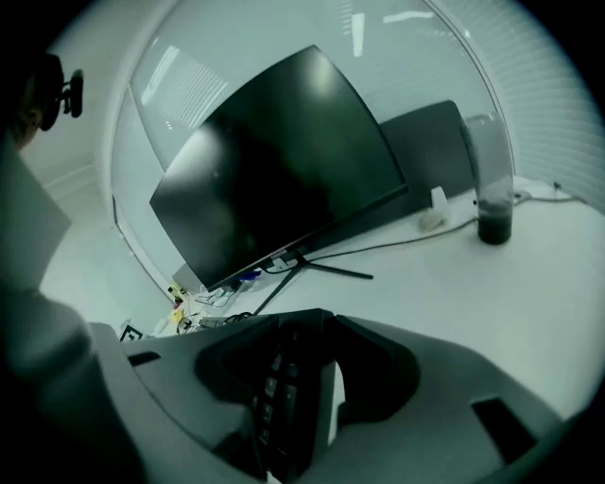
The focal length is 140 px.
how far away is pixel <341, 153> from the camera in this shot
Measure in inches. 9 in
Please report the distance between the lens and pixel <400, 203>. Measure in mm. 320 mm
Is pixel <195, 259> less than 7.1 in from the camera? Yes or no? no
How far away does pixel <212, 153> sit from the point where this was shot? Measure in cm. 25 cm
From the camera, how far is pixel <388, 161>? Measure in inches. 9 in
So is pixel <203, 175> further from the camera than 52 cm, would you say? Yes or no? no
